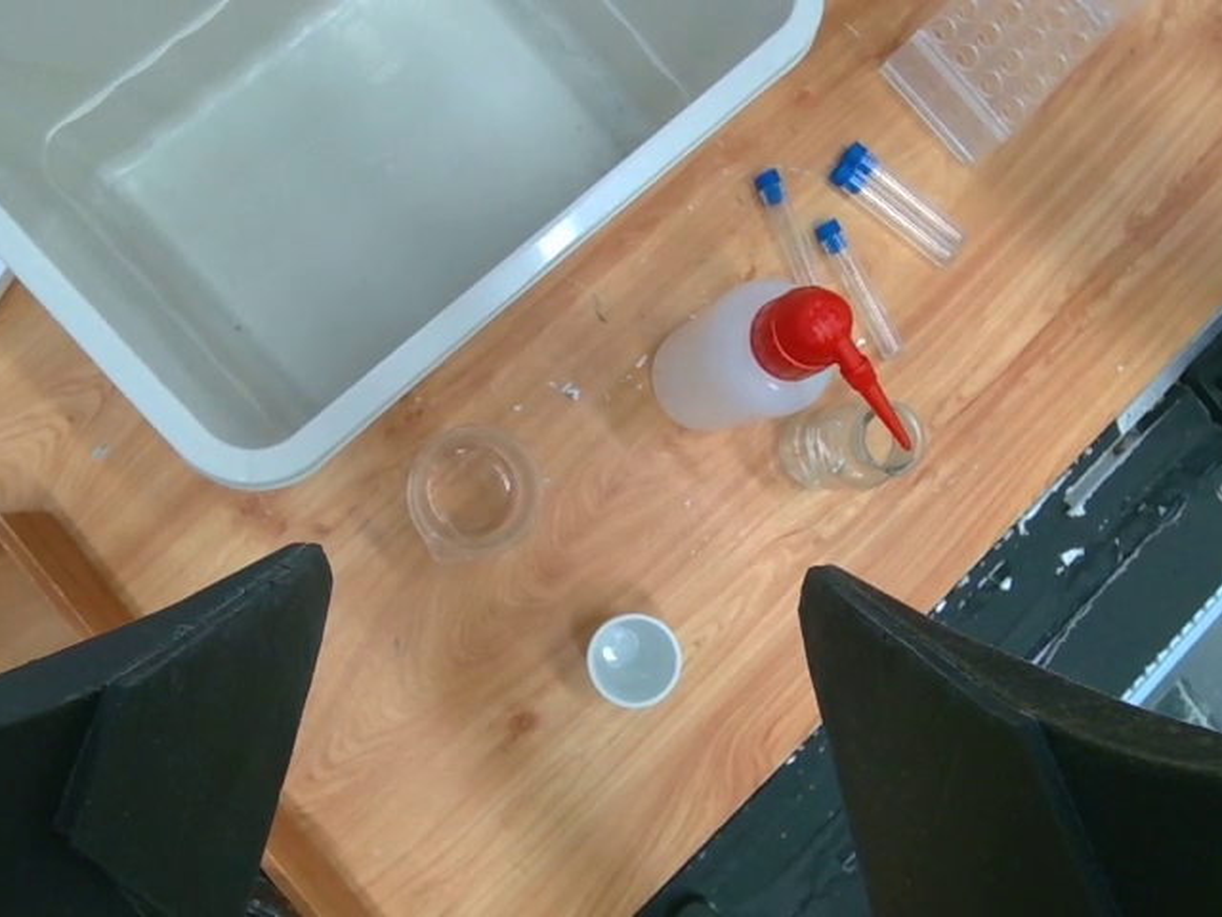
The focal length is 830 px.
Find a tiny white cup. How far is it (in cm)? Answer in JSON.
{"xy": [636, 658], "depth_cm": 40.5}
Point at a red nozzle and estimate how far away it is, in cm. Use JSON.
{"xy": [804, 323], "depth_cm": 29.7}
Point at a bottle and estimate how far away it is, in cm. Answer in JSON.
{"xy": [743, 367], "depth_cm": 33.2}
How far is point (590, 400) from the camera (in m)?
0.43
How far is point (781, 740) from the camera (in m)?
0.44
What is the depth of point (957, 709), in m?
0.09
